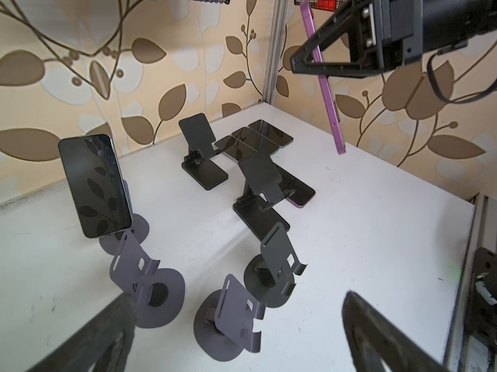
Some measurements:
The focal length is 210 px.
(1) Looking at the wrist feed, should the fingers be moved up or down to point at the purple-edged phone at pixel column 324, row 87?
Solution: Up
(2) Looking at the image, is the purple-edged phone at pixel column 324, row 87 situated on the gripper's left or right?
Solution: Right
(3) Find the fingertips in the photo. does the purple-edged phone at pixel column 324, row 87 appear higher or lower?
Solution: Higher
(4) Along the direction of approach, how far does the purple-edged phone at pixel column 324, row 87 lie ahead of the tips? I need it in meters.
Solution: 0.165 m
